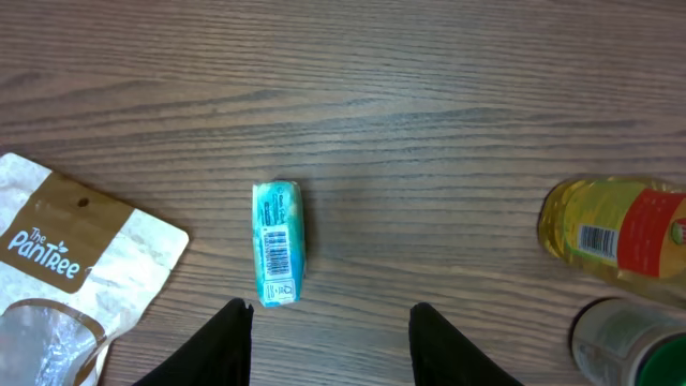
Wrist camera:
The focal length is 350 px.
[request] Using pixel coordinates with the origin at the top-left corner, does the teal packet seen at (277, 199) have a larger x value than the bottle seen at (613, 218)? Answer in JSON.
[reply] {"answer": "no"}
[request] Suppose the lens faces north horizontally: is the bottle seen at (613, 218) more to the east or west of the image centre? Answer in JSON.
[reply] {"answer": "east"}
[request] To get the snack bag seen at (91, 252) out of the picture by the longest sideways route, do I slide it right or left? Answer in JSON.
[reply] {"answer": "right"}
